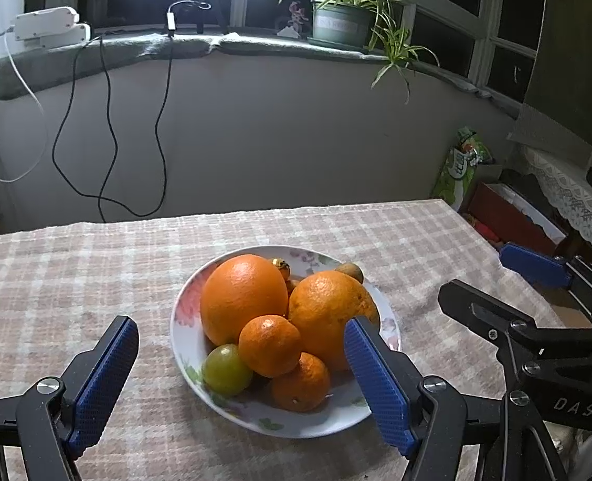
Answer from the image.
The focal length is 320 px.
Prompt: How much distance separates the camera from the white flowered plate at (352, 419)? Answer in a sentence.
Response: The white flowered plate at (352, 419) has a depth from the camera of 0.182 m.

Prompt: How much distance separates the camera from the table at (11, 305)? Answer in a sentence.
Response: The table at (11, 305) has a depth from the camera of 0.208 m.

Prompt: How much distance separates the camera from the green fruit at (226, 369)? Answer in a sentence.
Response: The green fruit at (226, 369) has a depth from the camera of 0.177 m.

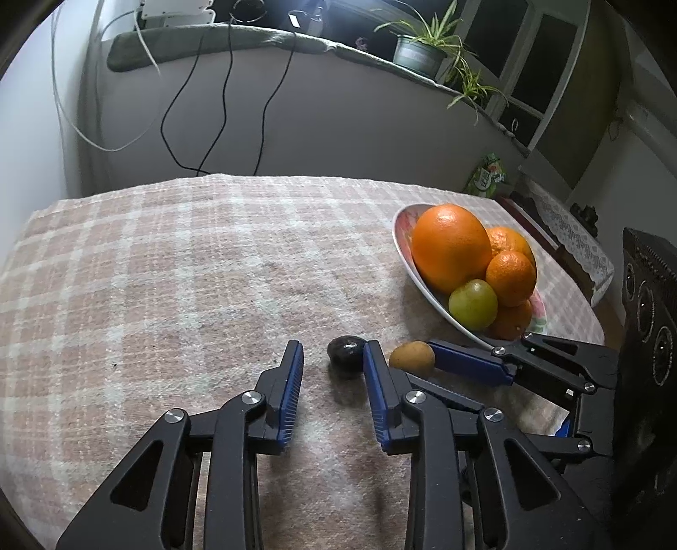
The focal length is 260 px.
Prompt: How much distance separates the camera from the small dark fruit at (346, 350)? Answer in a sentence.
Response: The small dark fruit at (346, 350) has a depth from the camera of 0.120 m.

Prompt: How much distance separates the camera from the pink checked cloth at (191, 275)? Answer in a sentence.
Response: The pink checked cloth at (191, 275) has a depth from the camera of 0.151 m.

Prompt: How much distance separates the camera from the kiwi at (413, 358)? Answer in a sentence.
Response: The kiwi at (413, 358) has a depth from the camera of 0.134 m.

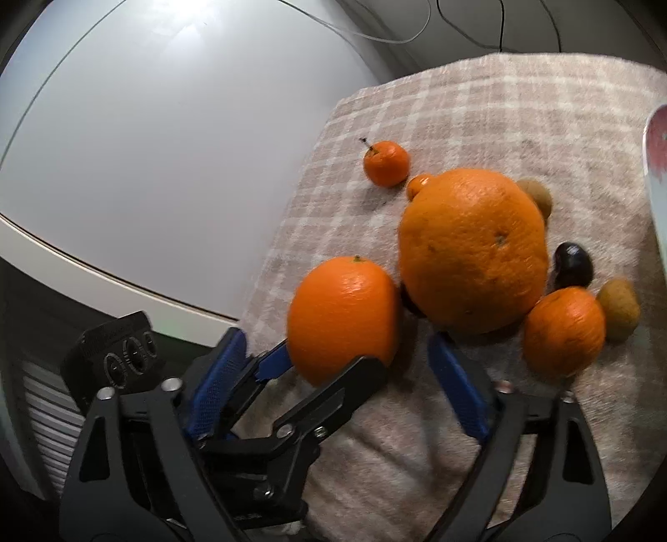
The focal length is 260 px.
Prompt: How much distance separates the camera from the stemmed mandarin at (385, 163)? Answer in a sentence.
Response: The stemmed mandarin at (385, 163) has a depth from the camera of 0.177 m.

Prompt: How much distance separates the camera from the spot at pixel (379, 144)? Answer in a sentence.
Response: The spot at pixel (379, 144) has a depth from the camera of 0.181 m.

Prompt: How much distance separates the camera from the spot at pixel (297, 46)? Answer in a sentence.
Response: The spot at pixel (297, 46) has a depth from the camera of 0.292 m.

